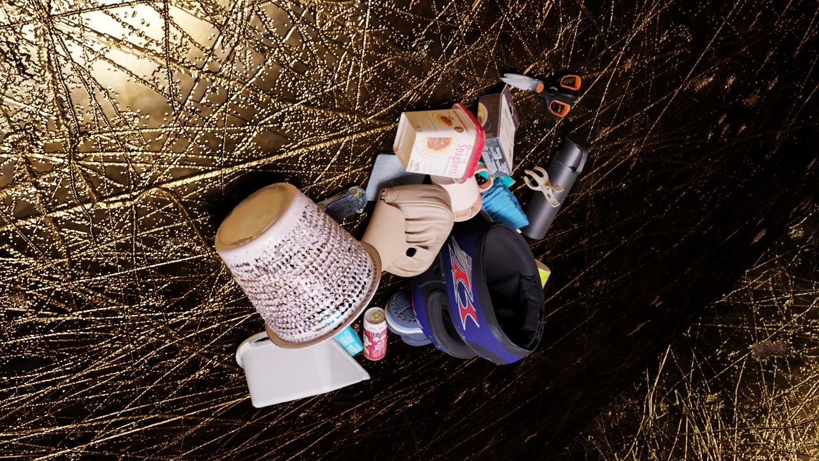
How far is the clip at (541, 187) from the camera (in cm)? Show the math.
Edge pixels: (524, 171), (559, 203)
Actual span across the view ~ 10.1 cm
Span in the image = sqrt((559 - 524)**2 + (203 - 171)**2) = 47 px
Focal length ~ 590 px
Depth = focal length * actual span / span in the image = 590 * 10.1 / 47 = 126.8 cm
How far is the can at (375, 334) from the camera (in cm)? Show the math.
Edge pixels: (375, 306), (374, 361)
Actual span across the view ~ 12.2 cm
Span in the image = sqrt((375 - 374)**2 + (361 - 306)**2) = 55 px
Depth = focal length * actual span / span in the image = 590 * 12.2 / 55 = 130.9 cm
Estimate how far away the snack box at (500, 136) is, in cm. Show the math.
Edge pixels: (494, 93), (505, 176)
Actual span across the view ~ 15.1 cm
Span in the image = sqrt((505 - 494)**2 + (176 - 93)**2) = 84 px
Depth = focal length * actual span / span in the image = 590 * 15.1 / 84 = 106.1 cm
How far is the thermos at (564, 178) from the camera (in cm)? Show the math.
Edge pixels: (582, 137), (526, 236)
Actual span across the view ~ 25.0 cm
Span in the image = sqrt((582 - 526)**2 + (236 - 137)**2) = 114 px
Depth = focal length * actual span / span in the image = 590 * 25.0 / 114 = 129.4 cm
